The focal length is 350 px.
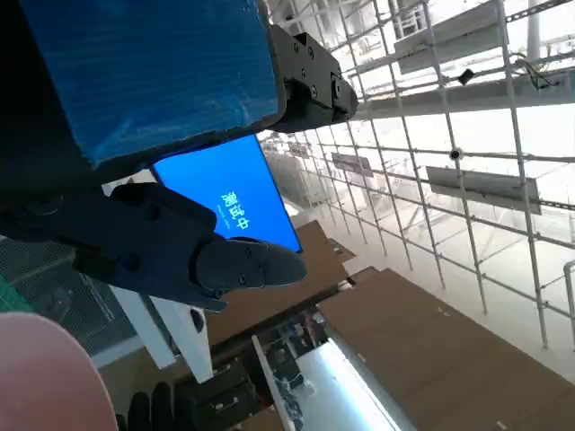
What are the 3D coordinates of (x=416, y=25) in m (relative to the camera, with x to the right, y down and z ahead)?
(1.135, -1.680, 3.049)

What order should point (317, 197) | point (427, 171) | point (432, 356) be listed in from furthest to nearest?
point (317, 197)
point (427, 171)
point (432, 356)

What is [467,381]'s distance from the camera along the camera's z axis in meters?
2.480

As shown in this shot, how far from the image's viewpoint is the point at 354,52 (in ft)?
12.833

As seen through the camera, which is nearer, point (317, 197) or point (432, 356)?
point (432, 356)

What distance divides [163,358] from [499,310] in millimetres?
3242

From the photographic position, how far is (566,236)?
281.7cm

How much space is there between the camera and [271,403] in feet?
9.713

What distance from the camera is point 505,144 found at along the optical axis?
286.8 cm

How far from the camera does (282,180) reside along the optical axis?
577.7 cm

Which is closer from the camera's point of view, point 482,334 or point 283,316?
point 482,334

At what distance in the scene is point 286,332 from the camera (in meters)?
3.861

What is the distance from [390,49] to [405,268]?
8.087ft

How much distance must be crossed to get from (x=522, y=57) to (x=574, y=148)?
74.8cm

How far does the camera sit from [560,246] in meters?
2.912

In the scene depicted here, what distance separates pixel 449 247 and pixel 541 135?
166.1cm

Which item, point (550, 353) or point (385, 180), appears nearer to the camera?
point (550, 353)

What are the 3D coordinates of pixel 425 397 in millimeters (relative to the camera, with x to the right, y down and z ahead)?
(965, 1248, 2425)

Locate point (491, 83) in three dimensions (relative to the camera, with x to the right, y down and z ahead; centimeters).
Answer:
(151.9, -99.0, 257.9)

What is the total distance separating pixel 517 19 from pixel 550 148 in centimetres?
95.1

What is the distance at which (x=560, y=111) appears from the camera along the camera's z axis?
7.932 ft

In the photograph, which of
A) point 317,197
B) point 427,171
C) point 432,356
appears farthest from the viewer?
point 317,197

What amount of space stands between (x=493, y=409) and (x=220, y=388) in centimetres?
209.2
